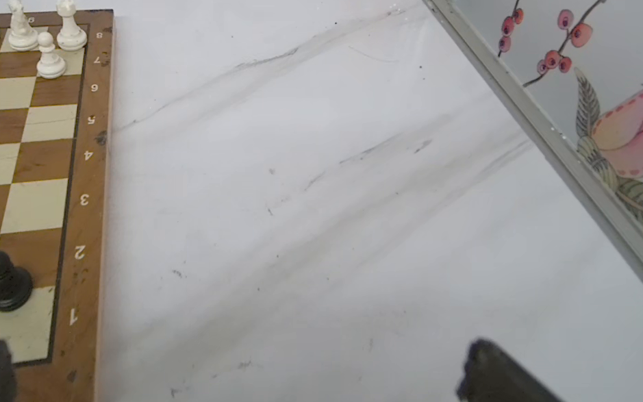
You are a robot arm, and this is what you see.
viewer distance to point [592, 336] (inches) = 9.2
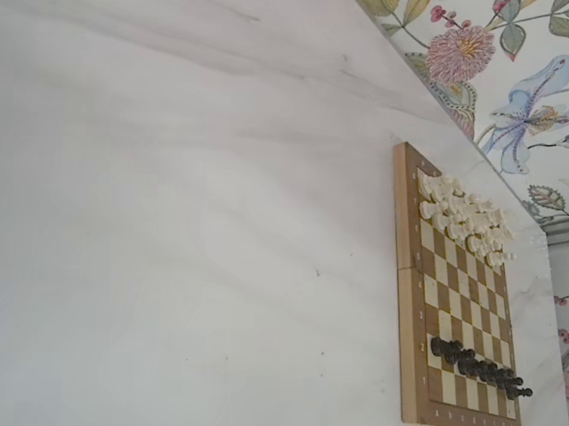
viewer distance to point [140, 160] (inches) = 10.6
